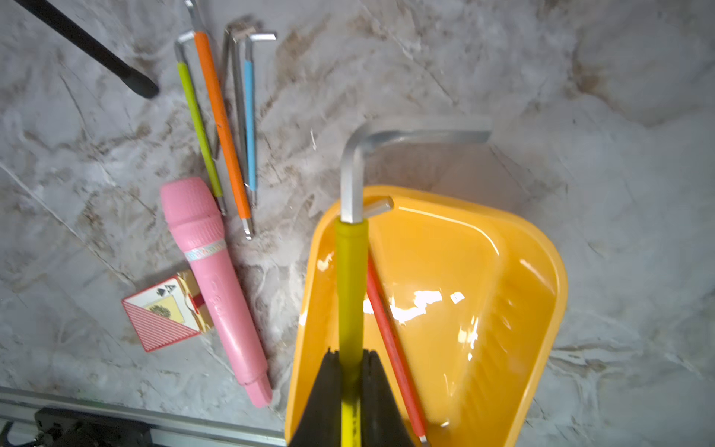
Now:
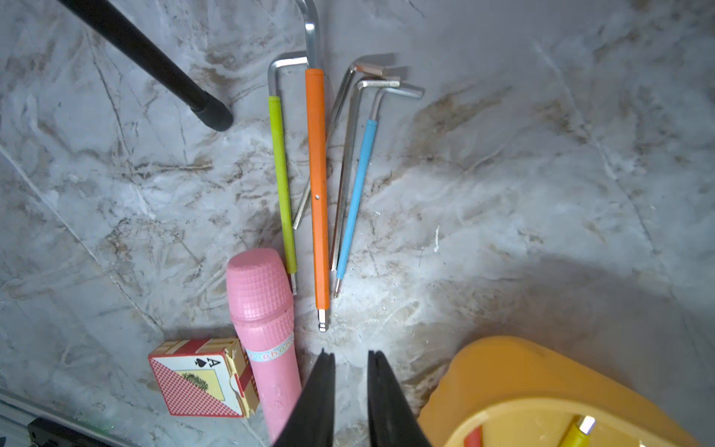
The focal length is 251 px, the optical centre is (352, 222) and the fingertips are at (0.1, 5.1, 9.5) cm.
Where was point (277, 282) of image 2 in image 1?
[198, 192]
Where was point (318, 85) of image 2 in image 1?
[204, 42]
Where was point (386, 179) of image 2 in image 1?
[268, 103]
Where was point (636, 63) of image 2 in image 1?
out of view
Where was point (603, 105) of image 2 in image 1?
[388, 10]
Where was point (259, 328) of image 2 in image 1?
[187, 228]
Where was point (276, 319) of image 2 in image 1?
[200, 220]
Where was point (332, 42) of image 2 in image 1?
[211, 17]
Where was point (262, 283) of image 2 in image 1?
[184, 192]
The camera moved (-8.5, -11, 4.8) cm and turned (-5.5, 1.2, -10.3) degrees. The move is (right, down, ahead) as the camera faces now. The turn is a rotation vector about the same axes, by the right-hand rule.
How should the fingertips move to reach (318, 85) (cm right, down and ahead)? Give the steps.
In image 1: (204, 42)
Lens distortion: small, but non-square pixels can throw off triangulation
Depth by eye ~ 15.5 cm
Right of the camera ~ -2.1 cm
Down from the camera ~ -7.9 cm
From the fingertips = (right, down, depth) - fingertips = (-2.1, -7.9, 15.5) - (0.1, 5.1, 9.5) = (-2.2, -13.0, 6.0) cm
Would closing now pinch that exact spot? no
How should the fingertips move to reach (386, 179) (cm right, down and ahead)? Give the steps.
In image 1: (268, 103)
Lens distortion: small, but non-square pixels can throw off triangulation
Depth by eye ~ 17.4 cm
Right of the camera ~ 2.3 cm
Down from the camera ~ -2.8 cm
From the fingertips = (right, down, depth) - fingertips = (2.3, -2.8, 17.4) - (0.1, 5.1, 9.5) = (2.2, -7.9, 7.9) cm
Would closing now pinch that exact spot? no
